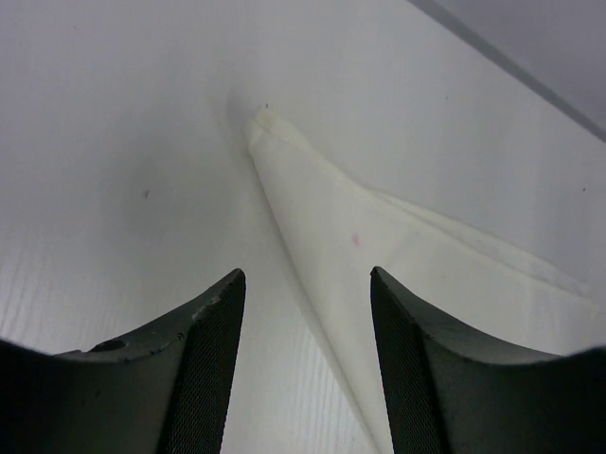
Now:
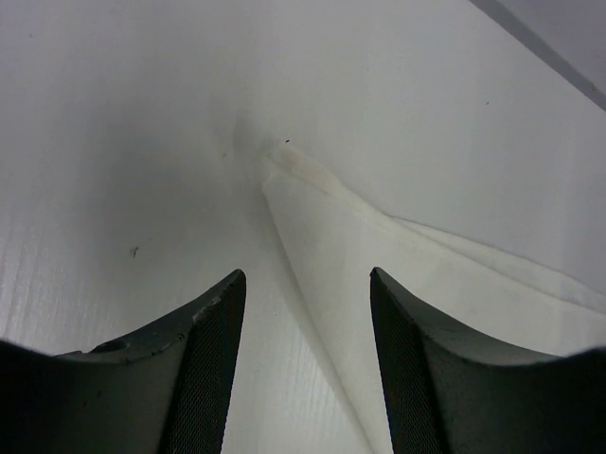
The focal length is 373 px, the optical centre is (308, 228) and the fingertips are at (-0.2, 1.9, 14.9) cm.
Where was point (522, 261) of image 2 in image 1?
[489, 237]
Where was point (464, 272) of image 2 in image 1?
[433, 242]
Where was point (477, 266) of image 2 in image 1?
[446, 237]
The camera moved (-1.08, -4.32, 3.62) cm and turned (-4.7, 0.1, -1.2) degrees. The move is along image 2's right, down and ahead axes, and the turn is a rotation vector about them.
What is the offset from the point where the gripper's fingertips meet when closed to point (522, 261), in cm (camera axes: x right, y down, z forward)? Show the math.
Match in image 1: (489, 237)
Lens distortion: small
Corrected for the turn = (489, 237) rotated by (4.7, -0.1, 1.2) degrees = (488, 210)
Parallax in y = 210 - 261 = -51 px
Pixels from centre = 210 - 228 = -18 px
Depth = (focal length * move down - pixels from centre * move ahead) / parallax = (373 * (-4.32) - (-18) * 3.62) / (-51) = (-1611.36 - (-65.16)) / (-51) = -1546.2 / (-51) = 30.3 cm
Right of the camera: about 17.6 cm
Down from the camera: about 2.7 cm
Offset = (right, down, depth) - fingertips = (17.6, 2.7, 30.3) - (-0.2, 1.9, 14.9) = (17.8, 0.8, 15.4) cm
Would closing now pinch that exact spot? no
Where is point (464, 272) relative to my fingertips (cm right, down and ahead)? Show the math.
Match in image 1: (433, 242)
Lens distortion: small
Corrected for the turn = (433, 242) rotated by (4.7, -0.1, 1.2) degrees = (432, 214)
Parallax in y = 214 - 272 = -58 px
Pixels from centre = 214 - 228 = -14 px
Depth = (focal length * move down - pixels from centre * move ahead) / parallax = (373 * (-4.32) - (-14) * 3.62) / (-58) = (-1611.36 - (-50.68)) / (-58) = -1560.68 / (-58) = 26.9 cm
Right of the camera: about 11.4 cm
Down from the camera: about 3.2 cm
Offset = (right, down, depth) - fingertips = (11.4, 3.2, 26.9) - (-0.2, 1.9, 14.9) = (11.6, 1.3, 12.0) cm
Would closing now pinch that exact spot? no
